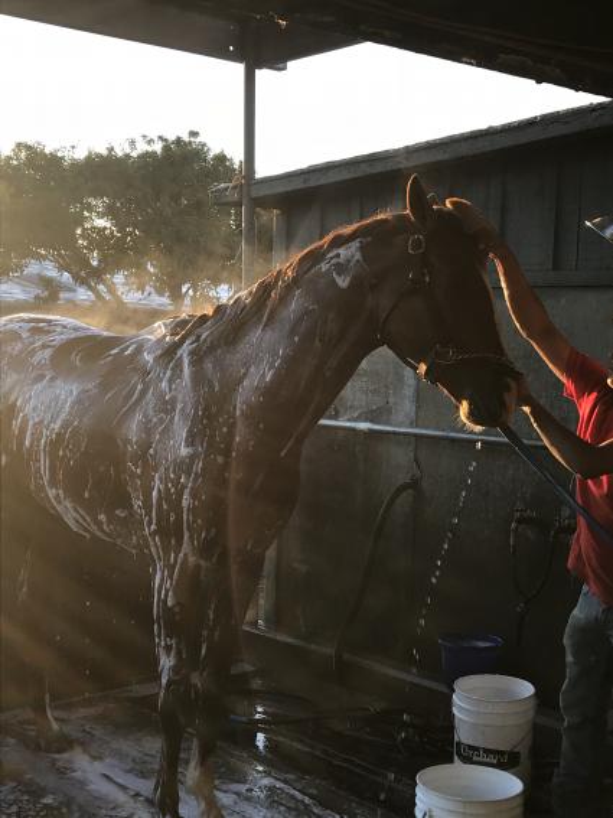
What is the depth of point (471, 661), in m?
4.328
